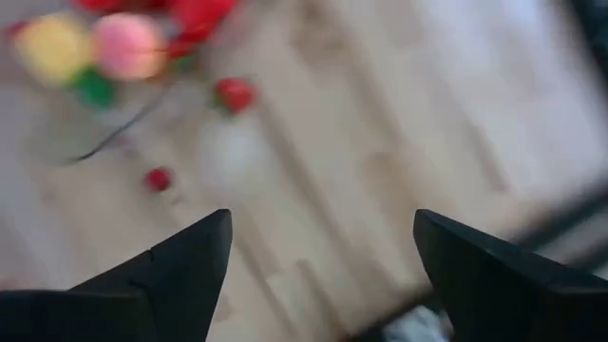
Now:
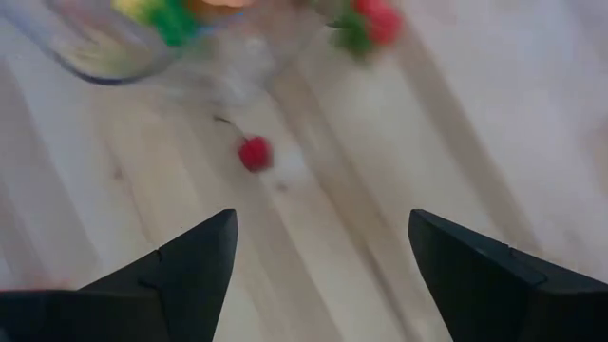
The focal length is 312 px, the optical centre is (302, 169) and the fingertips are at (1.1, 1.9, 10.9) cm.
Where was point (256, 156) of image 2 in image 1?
[162, 180]
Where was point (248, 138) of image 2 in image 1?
[155, 167]
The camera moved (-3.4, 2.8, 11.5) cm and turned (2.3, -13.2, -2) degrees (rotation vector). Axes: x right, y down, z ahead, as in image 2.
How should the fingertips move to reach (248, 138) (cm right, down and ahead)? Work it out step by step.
Same point in image 1: (155, 167)
Lens distortion: small
Without the rotation = (155, 167) rotated by (-2.3, 13.2, 2) degrees = (235, 176)
Disparity in y = 176 − 138 = 38 px
Pixels from centre = 176 − 169 = 7 px
Depth = (focal length × move down − pixels from centre × move ahead) ÷ disparity = (312 × 2.8 − 7 × 11.5) ÷ 38 = (873.6 − 80.5) ÷ 38 = 793.1 ÷ 38 = 20.9 cm
Right of the camera = (x − centre x) × depth ÷ focal length = (248 − 302) × 20.9 ÷ 312 = -3.6 cm
Down from the camera = (y − centre y) × depth ÷ focal length = (138 − 169) × 20.9 ÷ 312 = -2.1 cm
Offset = (right, down, depth) − fingertips = (-3.6, -2.1, 20.9) − (1.1, 1.9, 10.9) = (-4.7, -4.0, 10.0) cm
Between the fingers? no
